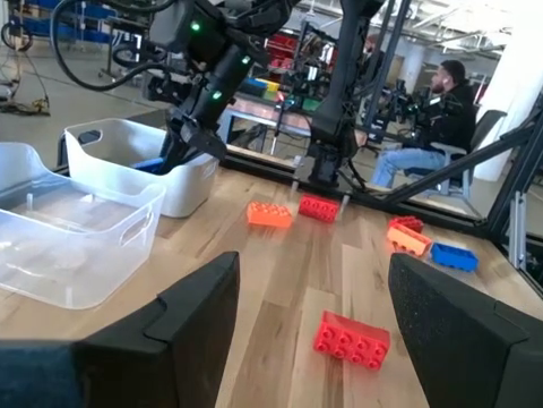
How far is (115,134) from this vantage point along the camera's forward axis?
23.59 inches

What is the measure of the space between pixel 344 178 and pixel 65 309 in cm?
56.1

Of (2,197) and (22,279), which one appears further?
(2,197)

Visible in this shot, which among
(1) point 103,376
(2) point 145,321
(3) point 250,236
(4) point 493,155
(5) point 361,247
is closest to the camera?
(1) point 103,376

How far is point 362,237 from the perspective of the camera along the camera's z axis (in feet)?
1.927

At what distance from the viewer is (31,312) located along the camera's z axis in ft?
0.991

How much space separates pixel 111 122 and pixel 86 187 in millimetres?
140

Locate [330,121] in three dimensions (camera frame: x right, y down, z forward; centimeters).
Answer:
(10.7, -14.7, 65.4)

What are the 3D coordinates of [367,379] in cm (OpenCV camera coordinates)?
(8.3, 15.1, 31.1)

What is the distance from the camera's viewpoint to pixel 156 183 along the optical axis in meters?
0.482

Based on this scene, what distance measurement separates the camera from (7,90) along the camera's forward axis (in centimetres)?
357.6

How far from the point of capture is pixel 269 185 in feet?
2.343

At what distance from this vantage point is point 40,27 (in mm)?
4372

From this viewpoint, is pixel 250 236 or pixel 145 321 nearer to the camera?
pixel 145 321

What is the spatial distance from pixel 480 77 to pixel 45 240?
4669mm

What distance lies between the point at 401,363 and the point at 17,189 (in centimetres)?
44.6

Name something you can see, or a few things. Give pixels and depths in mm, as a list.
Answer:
- table (291, 272): 443 mm

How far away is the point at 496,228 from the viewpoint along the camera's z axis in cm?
70.2
